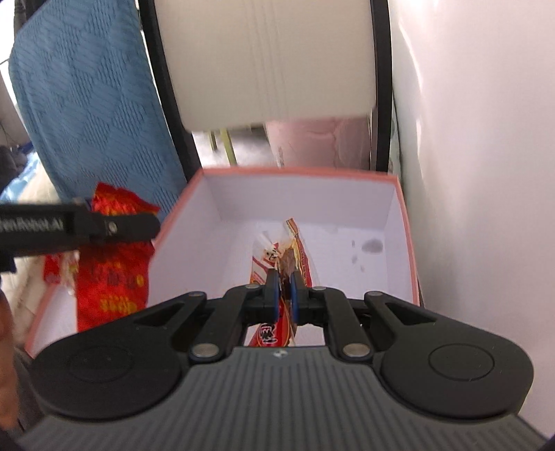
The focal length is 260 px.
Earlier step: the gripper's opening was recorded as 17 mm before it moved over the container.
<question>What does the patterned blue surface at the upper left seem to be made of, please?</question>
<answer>It seems to be made of textured fabric.</answer>
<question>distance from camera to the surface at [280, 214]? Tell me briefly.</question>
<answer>43.3 centimeters from the camera.</answer>
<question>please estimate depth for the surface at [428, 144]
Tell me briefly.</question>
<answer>57.7 centimeters from the camera.</answer>
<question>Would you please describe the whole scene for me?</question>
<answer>A black two-fingered gripper reaches in from the bottom of the view, over a white open container with a pinkish rim. There are crumpled red and orange items between its fingertips and at the left, where another dark device also reaches in. Behind them are a patterned blue surface, a cream panel with dark edges, and a plain white surface on the right.</answer>
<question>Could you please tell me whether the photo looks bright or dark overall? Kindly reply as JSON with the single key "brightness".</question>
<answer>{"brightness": "bright"}</answer>
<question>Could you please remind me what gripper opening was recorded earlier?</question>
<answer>17 mm</answer>
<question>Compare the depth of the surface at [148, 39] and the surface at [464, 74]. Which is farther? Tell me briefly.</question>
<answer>The surface at [464, 74] is deeper.</answer>
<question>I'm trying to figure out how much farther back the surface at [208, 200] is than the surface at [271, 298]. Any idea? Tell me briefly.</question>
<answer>Roughly 30.8 centimeters farther from the camera.</answer>
